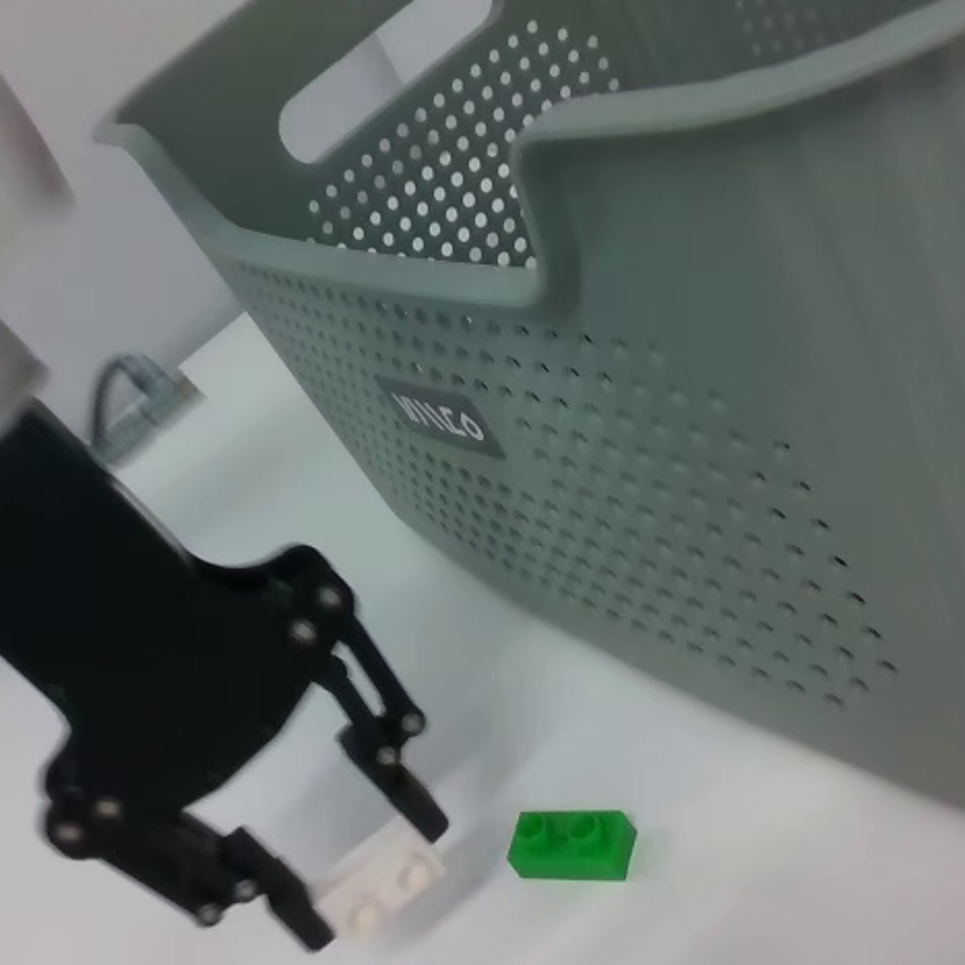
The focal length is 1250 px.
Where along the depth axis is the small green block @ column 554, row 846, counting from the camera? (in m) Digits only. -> 0.335
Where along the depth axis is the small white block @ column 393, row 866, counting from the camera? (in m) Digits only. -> 0.331
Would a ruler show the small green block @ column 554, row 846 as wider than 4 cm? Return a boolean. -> false
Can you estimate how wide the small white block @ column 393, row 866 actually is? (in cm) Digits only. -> 1.9
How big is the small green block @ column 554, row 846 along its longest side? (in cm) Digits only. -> 3.3
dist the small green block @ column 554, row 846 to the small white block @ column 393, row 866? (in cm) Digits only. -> 4.3
